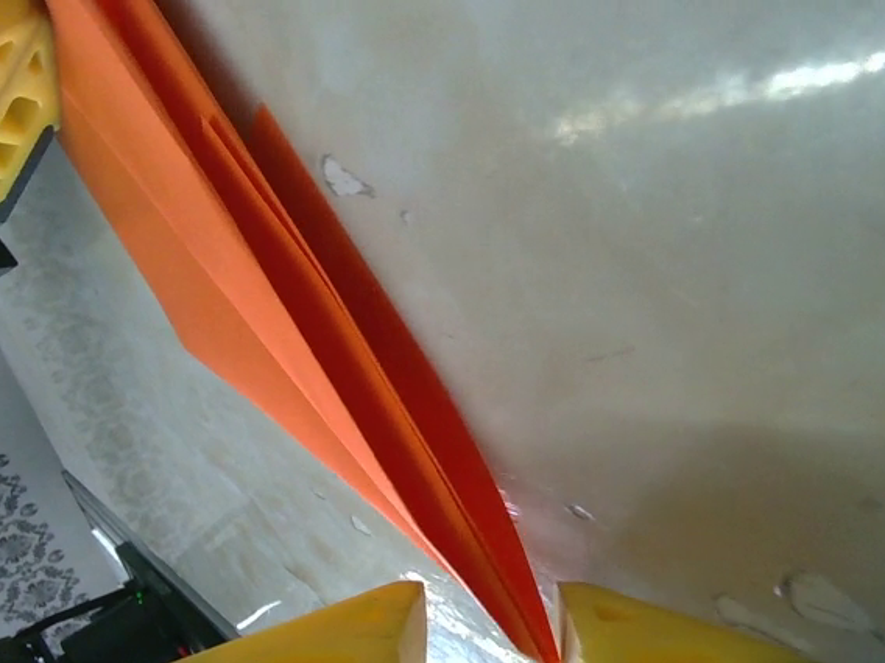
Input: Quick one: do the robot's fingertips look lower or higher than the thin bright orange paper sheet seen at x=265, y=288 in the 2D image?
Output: lower
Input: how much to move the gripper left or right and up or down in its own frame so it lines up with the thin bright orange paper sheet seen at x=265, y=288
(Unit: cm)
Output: 3.7 left / 4.2 up
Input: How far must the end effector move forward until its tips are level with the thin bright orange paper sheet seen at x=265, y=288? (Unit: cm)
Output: 2.8
